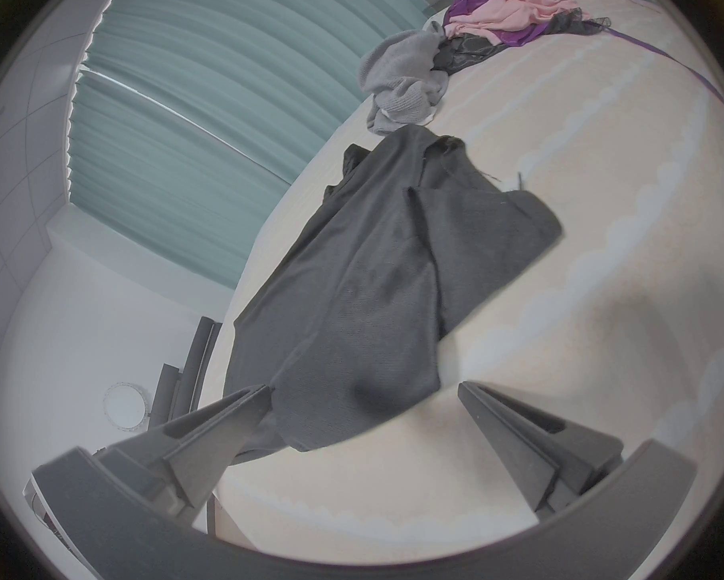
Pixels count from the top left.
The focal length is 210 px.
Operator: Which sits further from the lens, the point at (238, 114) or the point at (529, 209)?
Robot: the point at (238, 114)
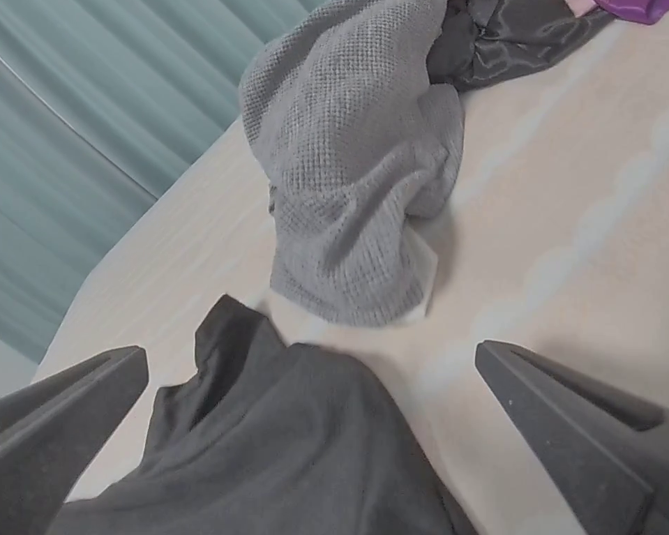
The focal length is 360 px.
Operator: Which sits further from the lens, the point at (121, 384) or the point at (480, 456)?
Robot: the point at (480, 456)
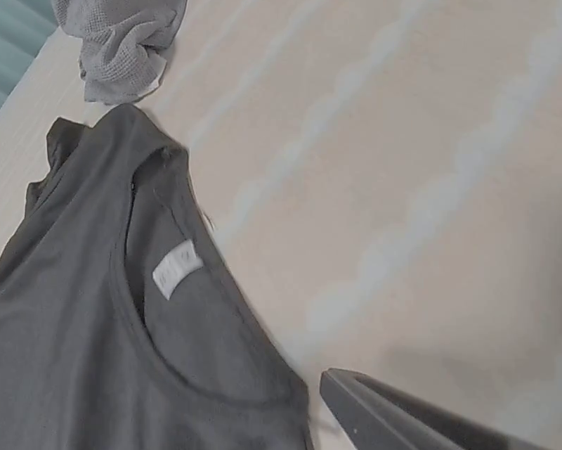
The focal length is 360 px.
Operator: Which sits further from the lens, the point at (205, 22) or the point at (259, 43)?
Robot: the point at (205, 22)
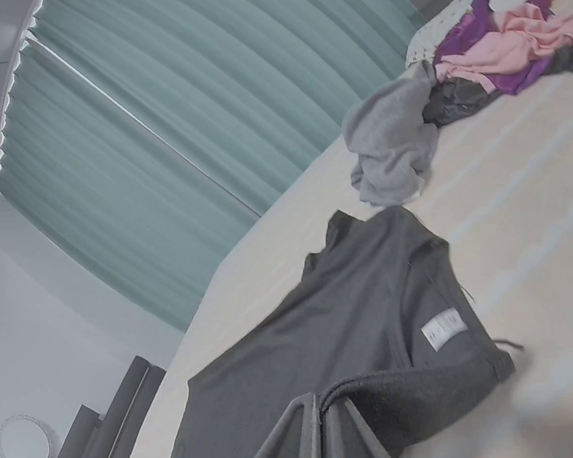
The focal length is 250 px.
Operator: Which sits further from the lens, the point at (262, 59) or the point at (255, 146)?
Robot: the point at (255, 146)
